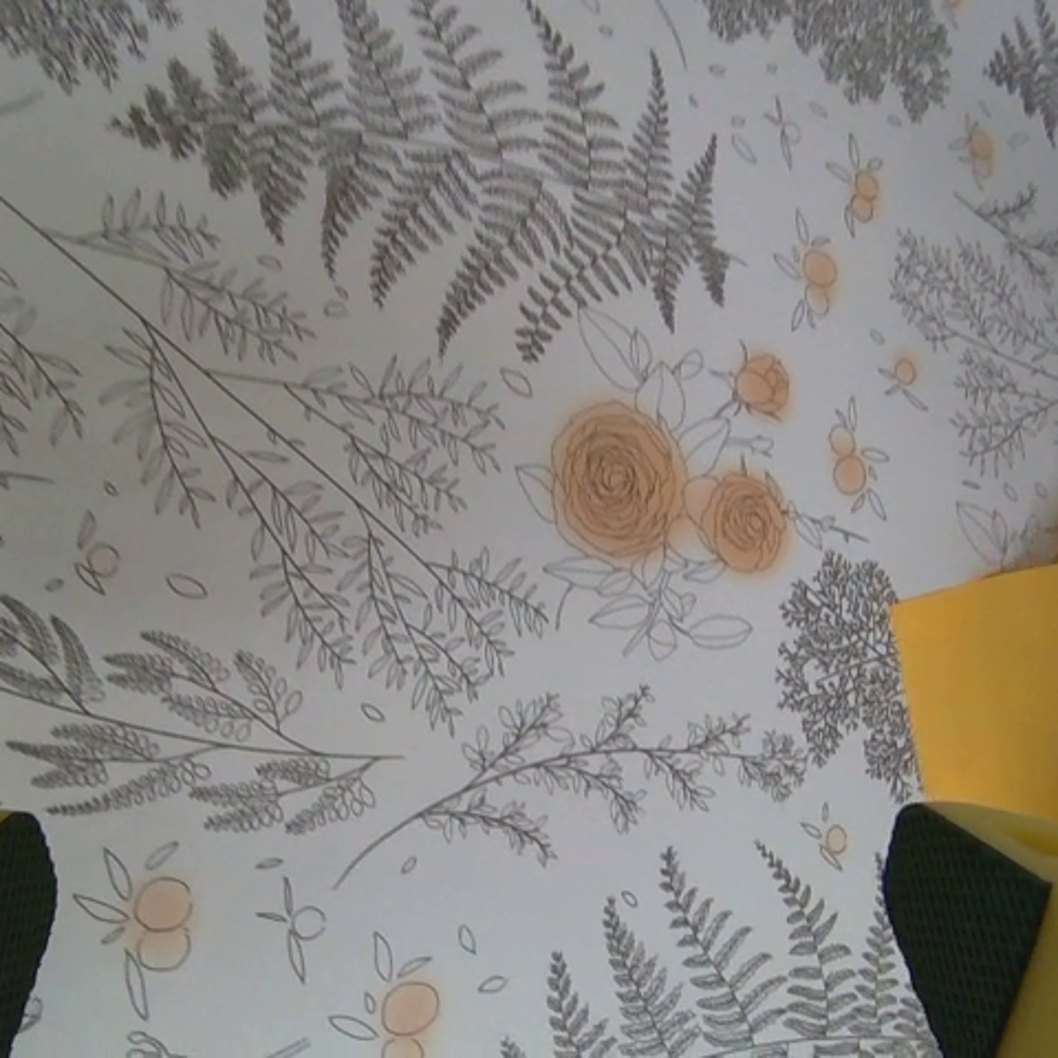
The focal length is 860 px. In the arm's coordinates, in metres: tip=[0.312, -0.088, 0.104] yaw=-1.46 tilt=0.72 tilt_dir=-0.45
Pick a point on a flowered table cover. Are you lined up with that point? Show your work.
Flowered table cover: at (358, 457)
Going straight down, the gripper lands at: (278, 757)
Error right in the image ≈ 0.016 m
Error up in the image ≈ 0.064 m
Image right, in the arm's axes = (cos(yaw), sin(yaw)) = (cos(-1.46), sin(-1.46)) = (0.111, -0.994)
Image up, in the arm's axes = (-sin(yaw), cos(yaw)) = (0.994, 0.111)
Move = error right × image right + error up × image up = 0.016 × (0.111, -0.994) + 0.064 × (0.994, 0.111) = (0.065, -0.009) m
Target = tip + move = (0.312, -0.088) + (0.065, -0.009) = (0.377, -0.097) m
Distance to move = √(0.065² + (-0.009)²) = 0.066 m
Lined up (within 0.02 m)? 0.066 ≥ 0.02, so no
